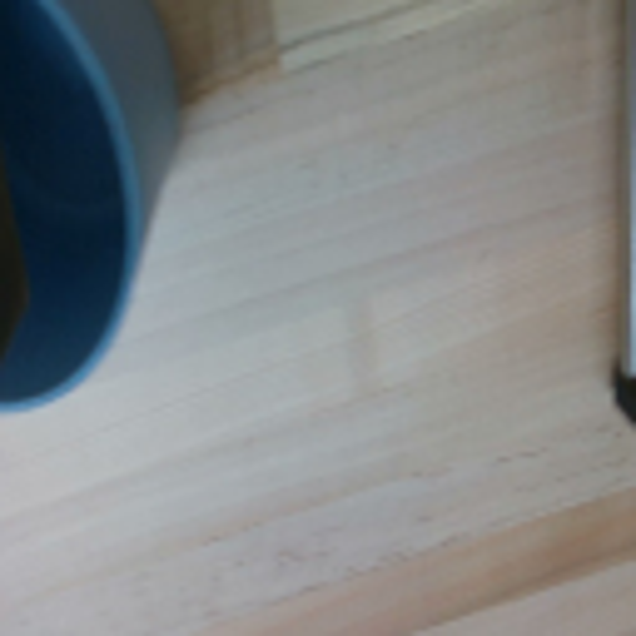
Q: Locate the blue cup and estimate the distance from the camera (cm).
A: (x=72, y=211), 23.8 cm
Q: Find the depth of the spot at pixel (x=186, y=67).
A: Approx. 23.5 cm
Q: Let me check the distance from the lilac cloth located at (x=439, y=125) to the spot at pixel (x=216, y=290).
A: There isn't a lilac cloth in this view.
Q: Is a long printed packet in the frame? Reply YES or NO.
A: NO
